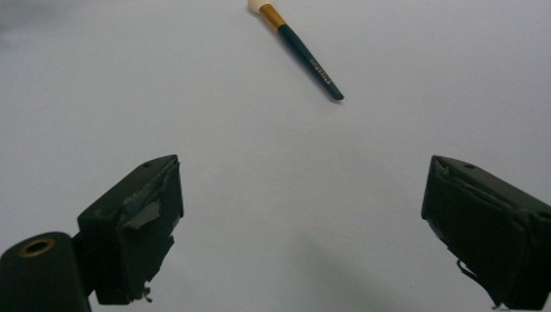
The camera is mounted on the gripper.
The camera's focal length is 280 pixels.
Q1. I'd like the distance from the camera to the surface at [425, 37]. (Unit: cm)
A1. 25.9

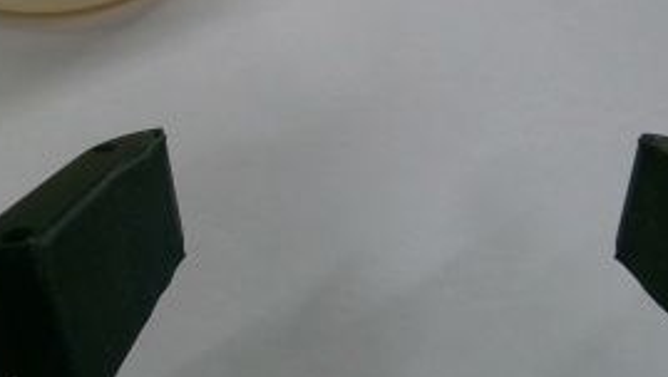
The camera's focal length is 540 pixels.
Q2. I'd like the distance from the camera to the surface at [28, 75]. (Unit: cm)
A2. 17.7

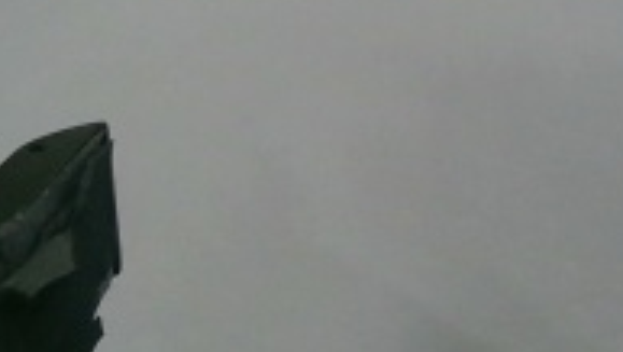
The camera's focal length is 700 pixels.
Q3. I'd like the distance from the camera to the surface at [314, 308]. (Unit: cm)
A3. 15.8

